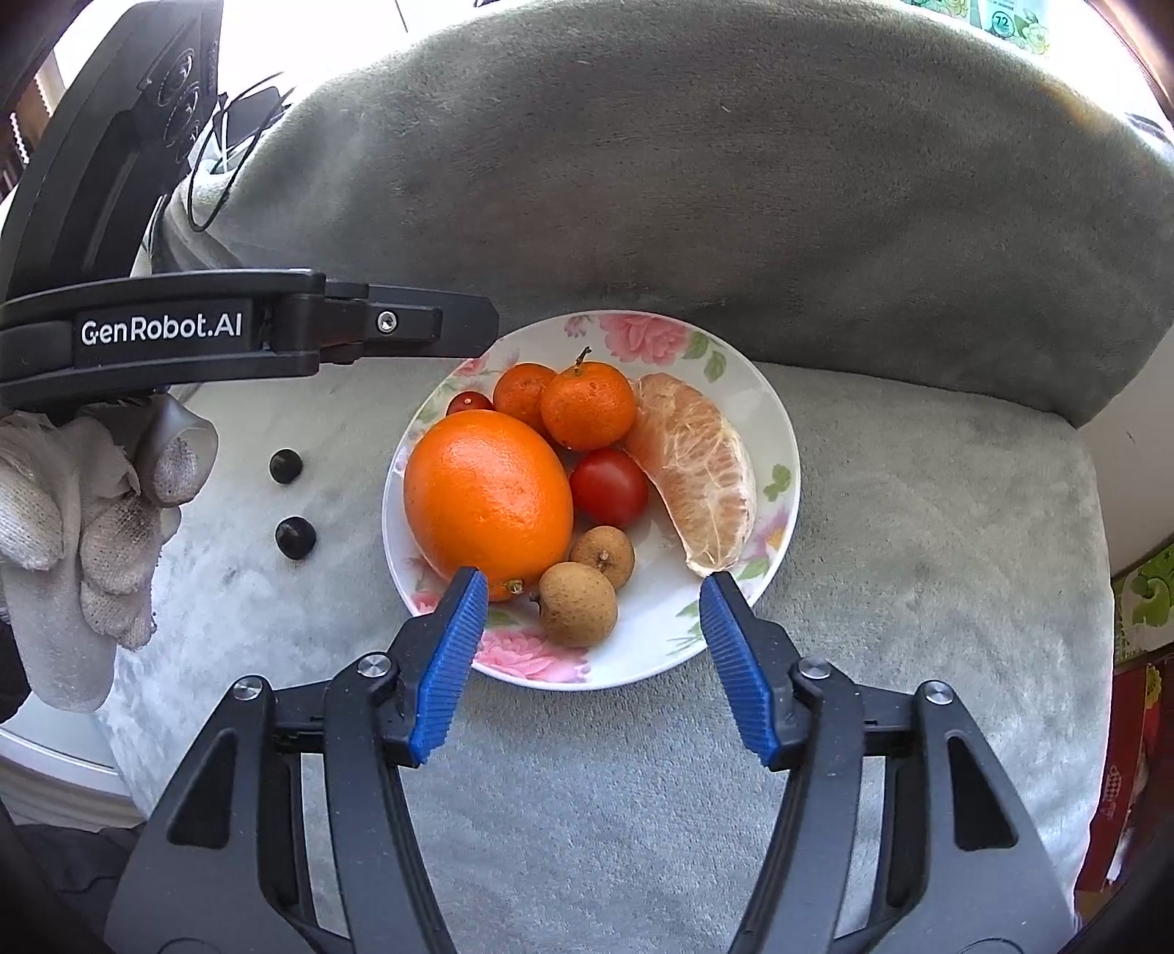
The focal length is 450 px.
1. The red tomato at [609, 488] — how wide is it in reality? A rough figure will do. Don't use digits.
three centimetres
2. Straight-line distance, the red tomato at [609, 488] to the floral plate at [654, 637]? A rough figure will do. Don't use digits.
six centimetres
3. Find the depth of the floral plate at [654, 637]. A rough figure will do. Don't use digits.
fifteen centimetres
